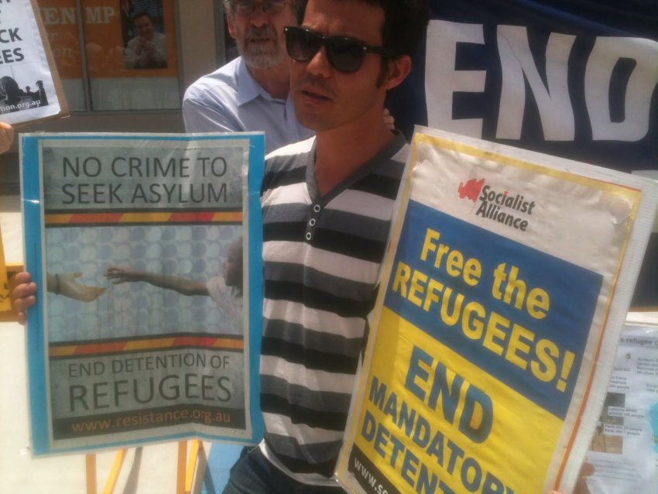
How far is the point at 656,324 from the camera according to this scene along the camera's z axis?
56.9 inches

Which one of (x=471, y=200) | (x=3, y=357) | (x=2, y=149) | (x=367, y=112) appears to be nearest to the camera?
(x=471, y=200)

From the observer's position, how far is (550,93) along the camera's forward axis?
7.07 ft

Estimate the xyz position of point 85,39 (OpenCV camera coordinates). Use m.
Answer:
(-3.19, -2.71, 7.79)

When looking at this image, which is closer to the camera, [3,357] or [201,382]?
[201,382]

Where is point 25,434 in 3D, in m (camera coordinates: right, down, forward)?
(-1.48, 0.92, 2.91)

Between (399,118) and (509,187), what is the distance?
131 centimetres

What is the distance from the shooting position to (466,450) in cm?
104

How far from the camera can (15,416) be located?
304 cm

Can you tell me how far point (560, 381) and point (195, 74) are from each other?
759cm

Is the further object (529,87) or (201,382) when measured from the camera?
(529,87)

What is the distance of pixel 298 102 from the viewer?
1.34 meters

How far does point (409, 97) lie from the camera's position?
7.30 feet

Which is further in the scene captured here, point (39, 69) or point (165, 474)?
point (165, 474)

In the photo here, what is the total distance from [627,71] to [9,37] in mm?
2278

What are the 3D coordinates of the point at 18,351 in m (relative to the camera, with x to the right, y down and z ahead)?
(-1.90, 0.64, 3.65)

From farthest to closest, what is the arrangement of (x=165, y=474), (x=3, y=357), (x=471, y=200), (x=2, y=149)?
(x=3, y=357), (x=165, y=474), (x=2, y=149), (x=471, y=200)

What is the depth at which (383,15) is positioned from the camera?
51.5 inches

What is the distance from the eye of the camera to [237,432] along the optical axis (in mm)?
1532

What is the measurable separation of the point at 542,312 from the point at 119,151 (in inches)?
41.1

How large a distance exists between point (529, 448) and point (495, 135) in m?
1.49

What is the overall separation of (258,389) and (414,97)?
4.16ft

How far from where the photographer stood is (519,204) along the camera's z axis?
100 centimetres
